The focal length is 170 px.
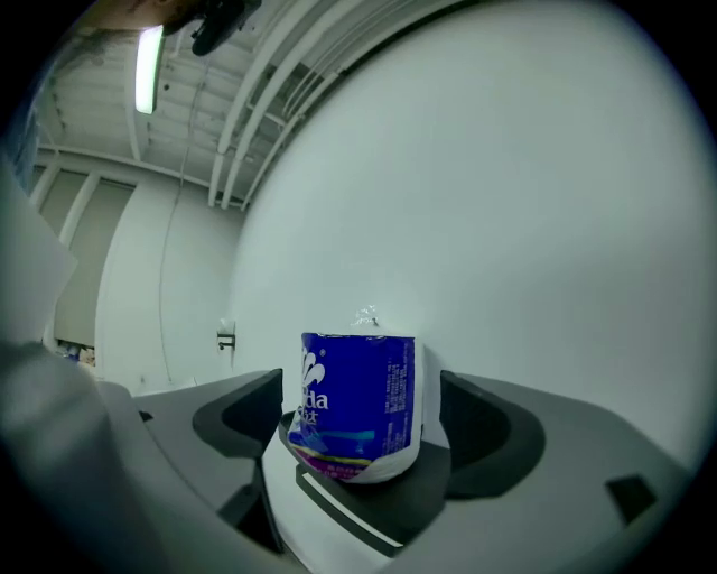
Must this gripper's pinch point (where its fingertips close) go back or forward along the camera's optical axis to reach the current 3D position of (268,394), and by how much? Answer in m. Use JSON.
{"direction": "back", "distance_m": 0.044}

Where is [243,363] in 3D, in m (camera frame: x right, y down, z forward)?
(-0.515, 0.339, 0.639)

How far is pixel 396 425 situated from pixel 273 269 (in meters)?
0.529

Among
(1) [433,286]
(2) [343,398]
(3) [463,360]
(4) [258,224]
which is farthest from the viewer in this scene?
(4) [258,224]

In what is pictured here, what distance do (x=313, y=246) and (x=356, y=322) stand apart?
0.206 meters

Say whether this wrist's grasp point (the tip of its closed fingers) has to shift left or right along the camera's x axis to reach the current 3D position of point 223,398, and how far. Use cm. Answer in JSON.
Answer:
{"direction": "left", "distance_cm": 3.6}

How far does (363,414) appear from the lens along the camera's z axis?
8.5cm

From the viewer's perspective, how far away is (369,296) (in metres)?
0.212

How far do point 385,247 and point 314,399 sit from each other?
0.179 meters

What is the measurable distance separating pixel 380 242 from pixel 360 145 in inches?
10.90

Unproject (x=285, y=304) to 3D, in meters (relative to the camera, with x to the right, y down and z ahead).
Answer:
(-0.176, 0.039, 0.386)

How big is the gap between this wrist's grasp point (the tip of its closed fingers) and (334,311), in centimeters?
15.0

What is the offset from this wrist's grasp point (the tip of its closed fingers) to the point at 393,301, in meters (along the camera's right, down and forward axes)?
(0.046, -0.039, 0.079)

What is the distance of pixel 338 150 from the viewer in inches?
14.86

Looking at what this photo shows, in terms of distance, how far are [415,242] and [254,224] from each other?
1.268 metres

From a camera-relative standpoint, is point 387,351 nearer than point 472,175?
Yes

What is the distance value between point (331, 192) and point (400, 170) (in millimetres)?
183

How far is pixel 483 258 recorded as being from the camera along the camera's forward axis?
5.05 inches

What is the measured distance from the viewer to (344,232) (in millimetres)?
276

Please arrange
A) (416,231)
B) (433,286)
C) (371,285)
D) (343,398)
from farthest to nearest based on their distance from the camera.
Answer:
(371,285) → (416,231) → (433,286) → (343,398)

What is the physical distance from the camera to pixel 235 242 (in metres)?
1.958

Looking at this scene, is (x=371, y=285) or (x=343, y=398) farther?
(x=371, y=285)

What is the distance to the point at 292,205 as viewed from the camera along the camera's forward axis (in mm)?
518

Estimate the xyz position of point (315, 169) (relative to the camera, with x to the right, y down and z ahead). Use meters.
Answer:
(-0.135, -0.371, 0.460)

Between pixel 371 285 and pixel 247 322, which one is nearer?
pixel 371 285

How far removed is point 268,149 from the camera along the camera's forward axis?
130.9cm

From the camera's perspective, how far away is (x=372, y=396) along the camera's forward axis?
0.292 ft
